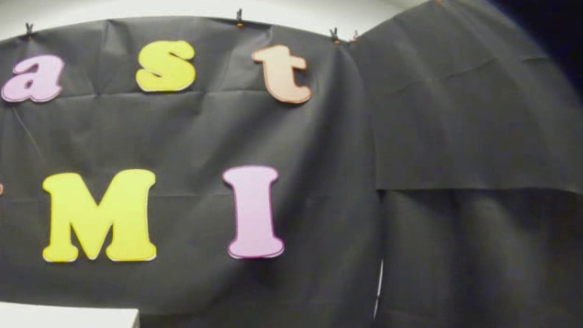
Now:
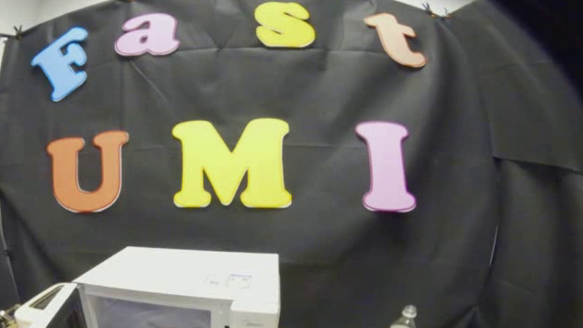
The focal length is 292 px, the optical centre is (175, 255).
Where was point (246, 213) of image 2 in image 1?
[112, 267]
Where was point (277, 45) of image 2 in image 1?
[155, 89]
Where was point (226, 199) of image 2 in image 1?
[92, 254]
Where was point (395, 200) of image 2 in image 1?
[261, 246]
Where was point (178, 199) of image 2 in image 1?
[47, 254]
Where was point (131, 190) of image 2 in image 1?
[4, 244]
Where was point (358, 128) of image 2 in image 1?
[226, 174]
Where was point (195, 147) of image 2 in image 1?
[63, 201]
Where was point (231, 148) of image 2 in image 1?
[98, 201]
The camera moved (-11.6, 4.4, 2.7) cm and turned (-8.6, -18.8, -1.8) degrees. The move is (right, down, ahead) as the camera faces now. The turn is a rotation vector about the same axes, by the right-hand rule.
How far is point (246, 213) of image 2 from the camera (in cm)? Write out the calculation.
Match in image 1: (112, 267)
Lens distortion: too large to triangulate
Depth by eye ~ 83.3 cm
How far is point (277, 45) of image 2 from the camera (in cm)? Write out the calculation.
Match in image 1: (155, 89)
Lens distortion: too large to triangulate
Depth by eye ~ 61.8 cm
